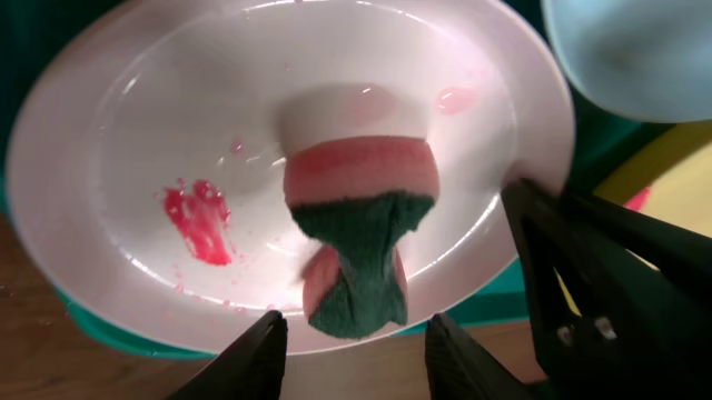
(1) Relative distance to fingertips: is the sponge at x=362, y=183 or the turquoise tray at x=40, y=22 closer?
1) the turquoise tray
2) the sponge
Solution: 2
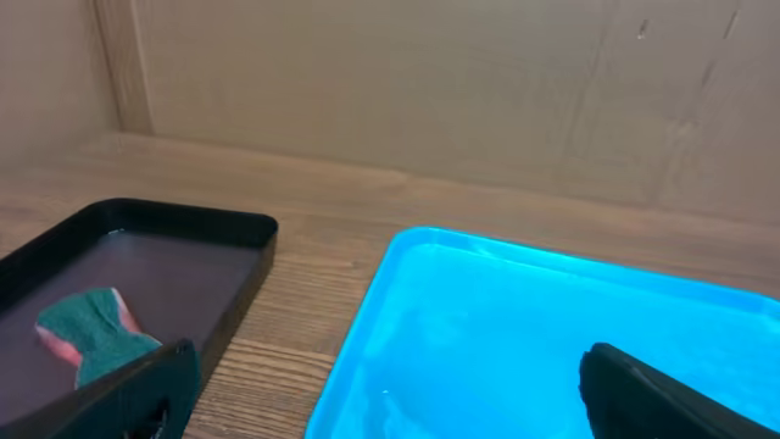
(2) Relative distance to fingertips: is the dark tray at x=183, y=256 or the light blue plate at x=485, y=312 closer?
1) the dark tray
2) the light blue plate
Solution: 2
